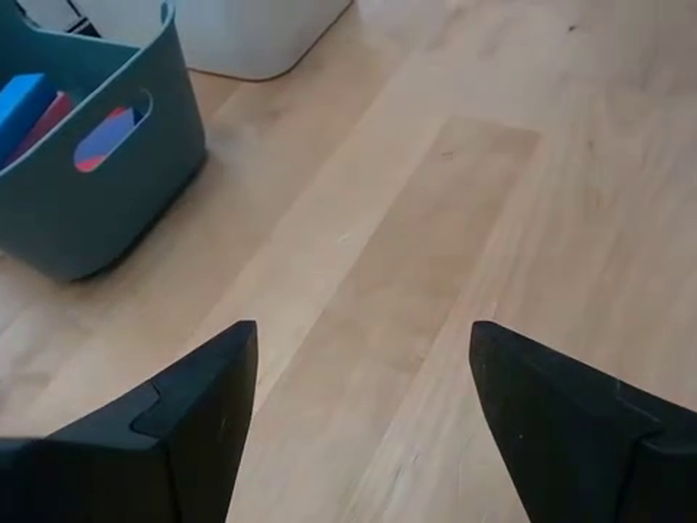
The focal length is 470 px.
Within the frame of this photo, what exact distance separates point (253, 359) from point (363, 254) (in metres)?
0.119

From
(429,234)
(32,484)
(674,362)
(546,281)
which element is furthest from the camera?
(429,234)

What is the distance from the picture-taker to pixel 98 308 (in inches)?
8.67

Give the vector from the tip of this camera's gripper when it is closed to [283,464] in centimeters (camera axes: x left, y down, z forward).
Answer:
(2.6, 5.3, 5.7)

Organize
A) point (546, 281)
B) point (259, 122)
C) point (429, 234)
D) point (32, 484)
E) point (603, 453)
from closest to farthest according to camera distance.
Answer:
point (32, 484) < point (603, 453) < point (546, 281) < point (429, 234) < point (259, 122)

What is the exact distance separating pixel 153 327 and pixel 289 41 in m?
0.199

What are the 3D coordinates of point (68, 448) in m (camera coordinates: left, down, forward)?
(0.026, 0.017, 0.041)

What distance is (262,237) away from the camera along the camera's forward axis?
0.231 m

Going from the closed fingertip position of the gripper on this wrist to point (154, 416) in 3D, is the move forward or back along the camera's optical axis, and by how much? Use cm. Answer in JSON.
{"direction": "back", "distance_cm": 4.7}

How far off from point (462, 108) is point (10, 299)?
0.261m

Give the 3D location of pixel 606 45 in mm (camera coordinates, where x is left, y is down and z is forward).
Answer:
(-145, -121, 274)

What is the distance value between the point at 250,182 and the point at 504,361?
195 millimetres

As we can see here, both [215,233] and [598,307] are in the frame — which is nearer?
[598,307]

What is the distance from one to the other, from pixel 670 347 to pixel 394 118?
0.170 meters

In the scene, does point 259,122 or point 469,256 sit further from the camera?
point 259,122

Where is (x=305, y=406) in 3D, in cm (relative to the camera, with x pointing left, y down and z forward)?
(1.7, 5.5, 17.9)

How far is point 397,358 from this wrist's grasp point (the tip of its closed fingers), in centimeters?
7.9

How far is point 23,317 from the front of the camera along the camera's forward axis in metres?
0.223

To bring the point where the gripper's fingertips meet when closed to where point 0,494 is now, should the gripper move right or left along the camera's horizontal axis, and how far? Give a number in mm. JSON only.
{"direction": "left", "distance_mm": 30}

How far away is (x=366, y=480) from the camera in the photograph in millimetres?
161

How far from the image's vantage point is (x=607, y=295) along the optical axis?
0.614 feet

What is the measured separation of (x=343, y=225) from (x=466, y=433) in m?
0.108

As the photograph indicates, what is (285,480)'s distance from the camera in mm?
164

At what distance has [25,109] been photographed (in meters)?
0.257

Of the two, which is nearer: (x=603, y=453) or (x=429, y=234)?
(x=603, y=453)

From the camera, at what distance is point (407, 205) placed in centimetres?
22.9

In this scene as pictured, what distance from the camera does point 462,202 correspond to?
225 mm
